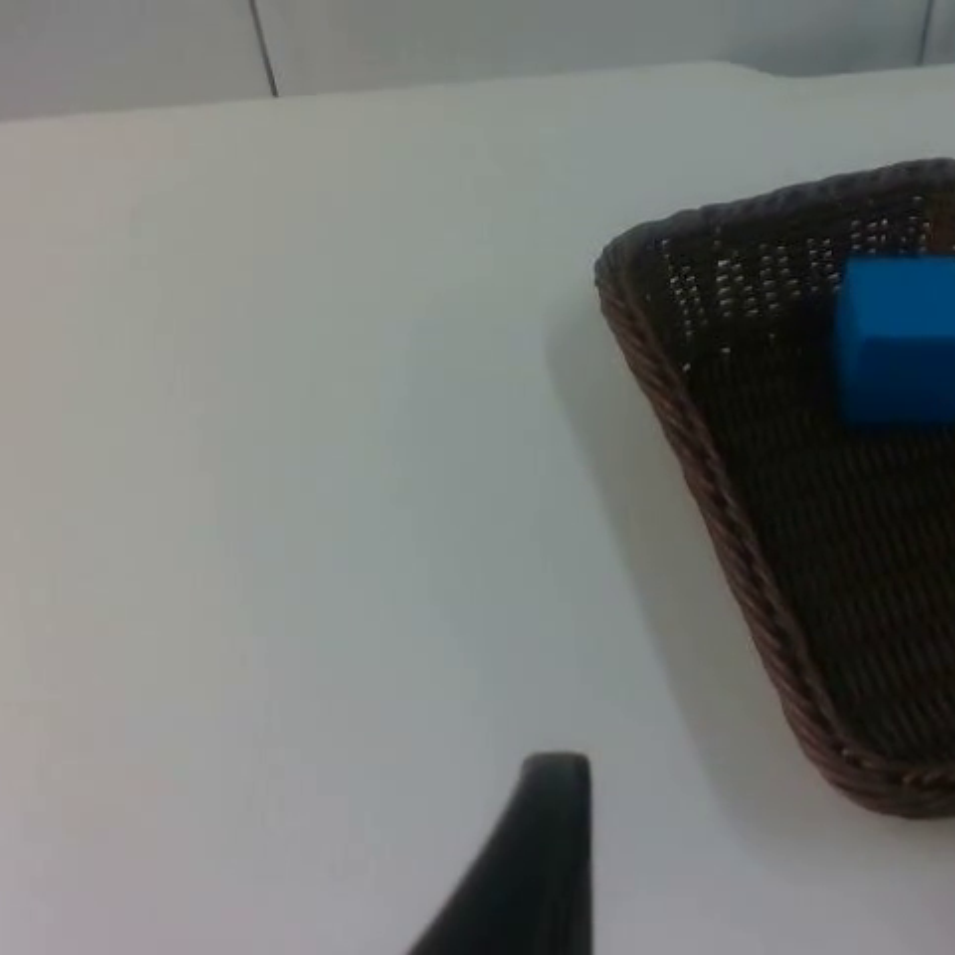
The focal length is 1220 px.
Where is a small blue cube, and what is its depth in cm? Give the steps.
Pixel: (910, 323)
Edge pixels: (909, 259), (909, 424)
Size in pixels = 424 − 259 = 165 px
Physical size ≈ 6.9 cm
Distance from the camera = focal length × physical size ÷ size in pixels = 1220 × 6.9 ÷ 165 = 51.0 cm
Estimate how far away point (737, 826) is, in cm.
42.3
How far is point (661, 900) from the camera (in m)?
0.408
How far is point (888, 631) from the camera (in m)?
0.462
